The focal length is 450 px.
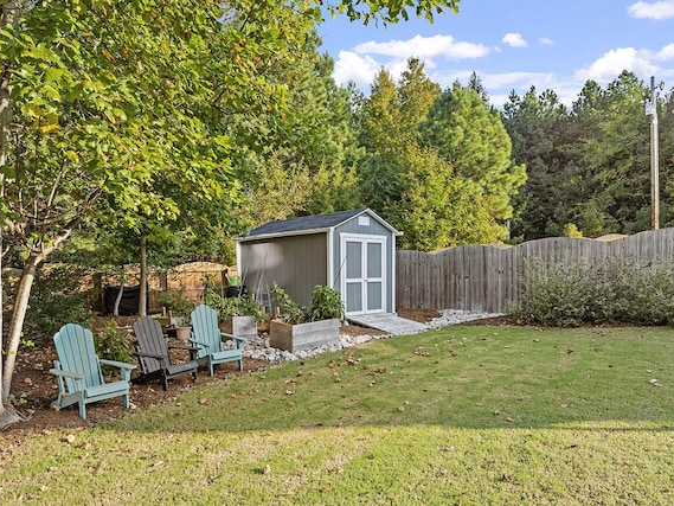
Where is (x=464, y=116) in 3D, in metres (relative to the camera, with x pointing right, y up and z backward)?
(5.19, 5.53, -18.50)

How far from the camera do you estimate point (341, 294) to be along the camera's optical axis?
9.15 metres

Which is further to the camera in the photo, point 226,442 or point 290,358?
point 290,358

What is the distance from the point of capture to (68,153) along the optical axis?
9.24 feet

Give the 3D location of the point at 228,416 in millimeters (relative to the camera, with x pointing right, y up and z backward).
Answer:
(-940, -1409, -3870)

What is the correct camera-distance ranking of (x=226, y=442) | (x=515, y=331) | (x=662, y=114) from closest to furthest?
(x=226, y=442)
(x=515, y=331)
(x=662, y=114)

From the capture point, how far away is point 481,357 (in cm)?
594

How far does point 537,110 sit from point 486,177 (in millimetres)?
11947

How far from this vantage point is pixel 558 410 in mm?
3787

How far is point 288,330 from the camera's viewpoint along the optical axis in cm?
665

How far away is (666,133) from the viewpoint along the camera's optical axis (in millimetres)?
19393

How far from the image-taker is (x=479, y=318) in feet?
32.6

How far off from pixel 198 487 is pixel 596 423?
2901 millimetres

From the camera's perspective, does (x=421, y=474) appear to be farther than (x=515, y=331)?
No

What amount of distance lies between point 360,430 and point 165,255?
7.48m

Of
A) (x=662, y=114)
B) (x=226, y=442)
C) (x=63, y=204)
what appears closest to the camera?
(x=226, y=442)

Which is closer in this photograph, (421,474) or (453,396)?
(421,474)

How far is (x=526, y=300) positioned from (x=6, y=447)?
8.38 meters

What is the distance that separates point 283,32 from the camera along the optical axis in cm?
422

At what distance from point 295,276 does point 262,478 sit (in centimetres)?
708

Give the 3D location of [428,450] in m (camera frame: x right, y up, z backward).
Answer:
(0.61, -1.33, -3.05)

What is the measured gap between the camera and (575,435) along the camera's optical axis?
3259 mm

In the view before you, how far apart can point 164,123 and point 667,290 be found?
8360 millimetres
